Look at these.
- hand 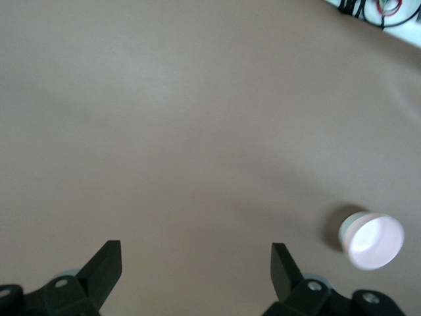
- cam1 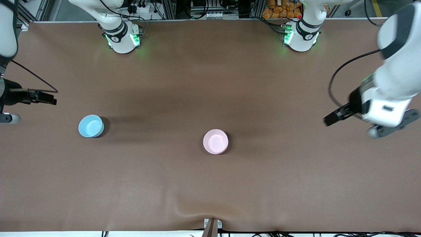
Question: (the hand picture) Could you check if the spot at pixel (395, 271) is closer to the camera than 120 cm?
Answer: Yes.

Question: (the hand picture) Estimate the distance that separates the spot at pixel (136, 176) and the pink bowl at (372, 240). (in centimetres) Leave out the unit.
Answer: 52.9

